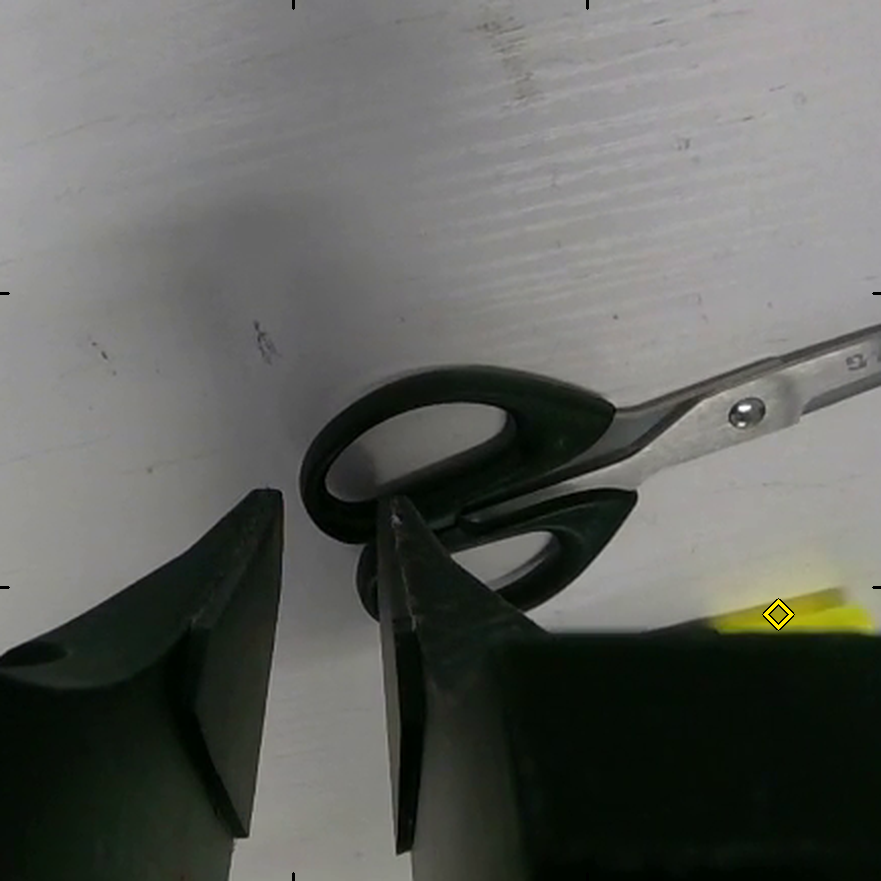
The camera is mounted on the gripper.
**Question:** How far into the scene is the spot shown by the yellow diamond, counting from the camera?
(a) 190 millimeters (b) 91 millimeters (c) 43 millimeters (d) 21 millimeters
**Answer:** (a) 190 millimeters

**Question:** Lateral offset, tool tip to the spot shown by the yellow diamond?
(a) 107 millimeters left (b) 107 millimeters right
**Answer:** (b) 107 millimeters right

